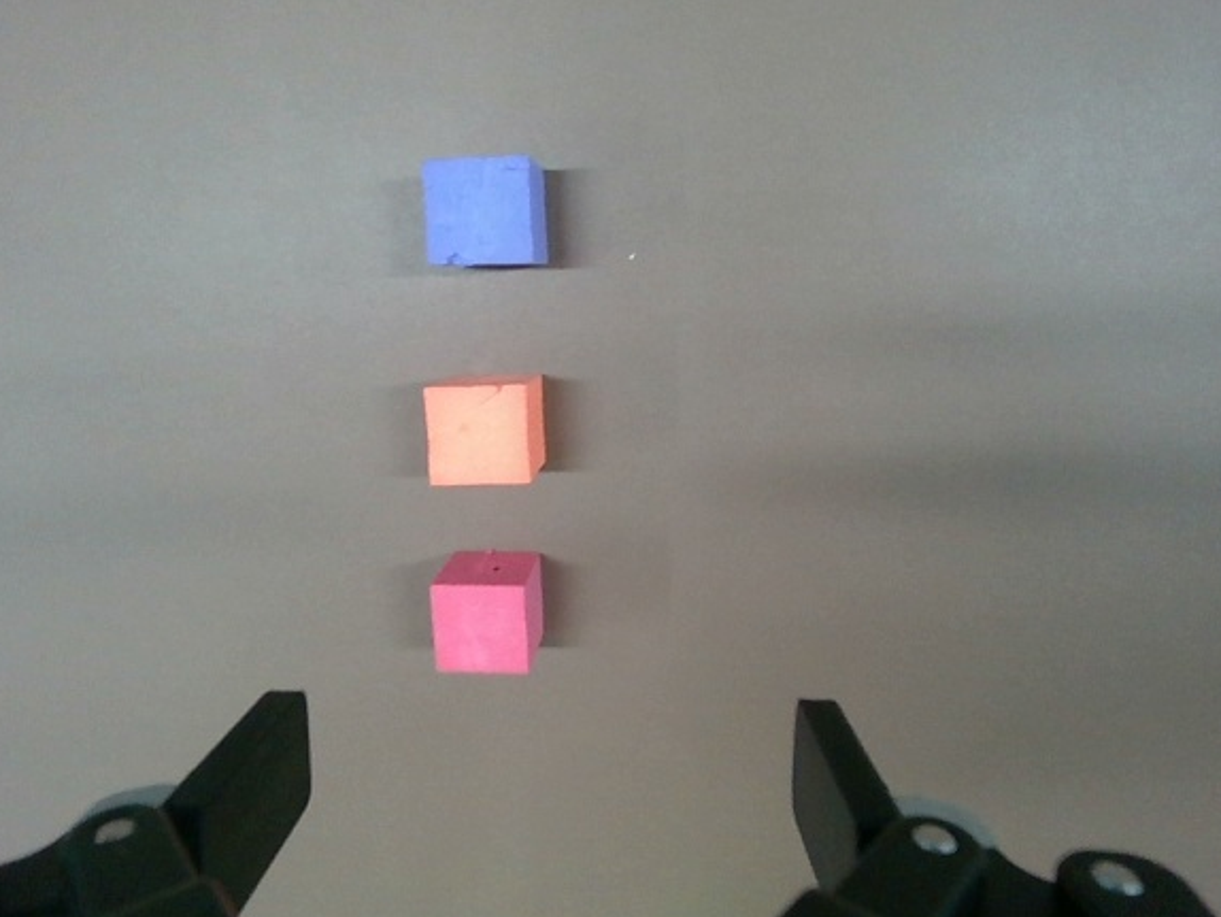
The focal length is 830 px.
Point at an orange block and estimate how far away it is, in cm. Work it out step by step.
Pixel: (486, 424)
Endpoints: (482, 377), (486, 483)
Size in pixels = sqrt((486 - 482)^2 + (483 - 377)^2) = 106 px
Real size: about 6.4 cm
Depth = focal length * real size / size in pixels = 830 * 6.4 / 106 = 50.1 cm
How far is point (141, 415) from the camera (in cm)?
56.5
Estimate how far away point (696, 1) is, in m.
0.48
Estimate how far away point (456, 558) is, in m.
0.56
